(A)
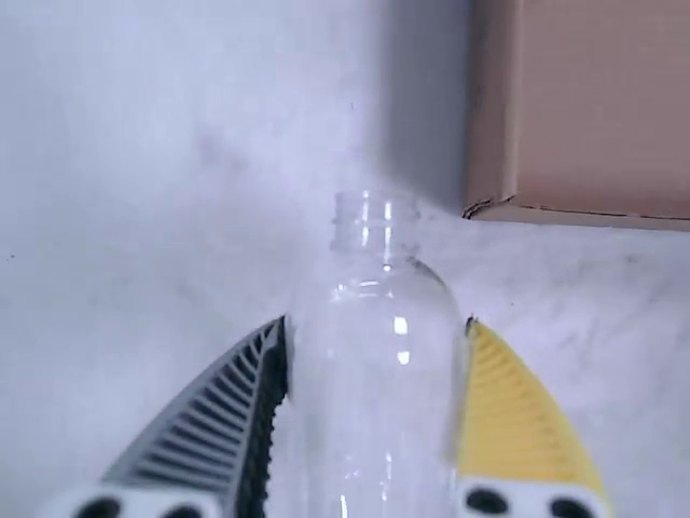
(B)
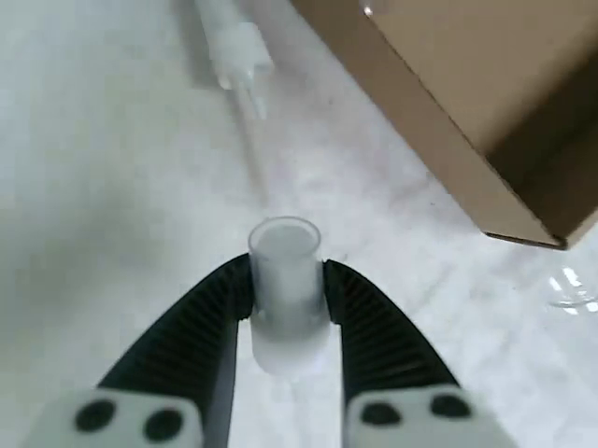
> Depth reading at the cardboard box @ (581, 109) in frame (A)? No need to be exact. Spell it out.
Nineteen centimetres
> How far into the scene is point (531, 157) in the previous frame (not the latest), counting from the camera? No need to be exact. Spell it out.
Nineteen centimetres
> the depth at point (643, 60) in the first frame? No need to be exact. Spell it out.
Nineteen centimetres
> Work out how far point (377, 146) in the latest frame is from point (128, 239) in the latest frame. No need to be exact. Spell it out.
Twelve centimetres
